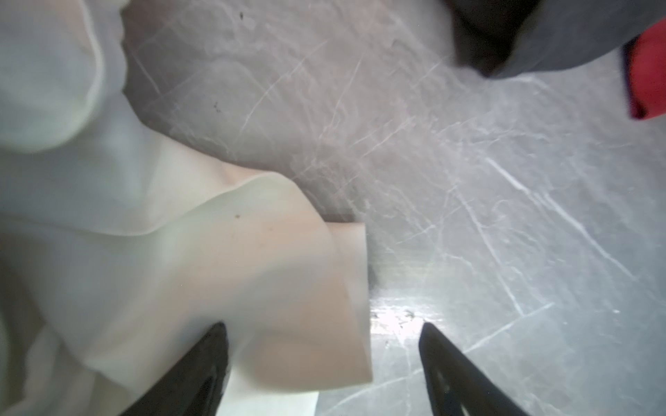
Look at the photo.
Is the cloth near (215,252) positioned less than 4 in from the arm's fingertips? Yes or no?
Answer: yes
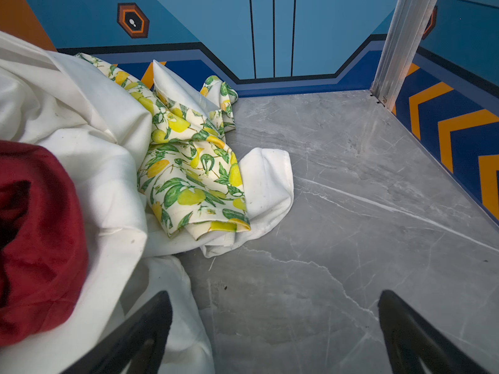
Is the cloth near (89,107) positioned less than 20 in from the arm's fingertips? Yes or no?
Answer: yes
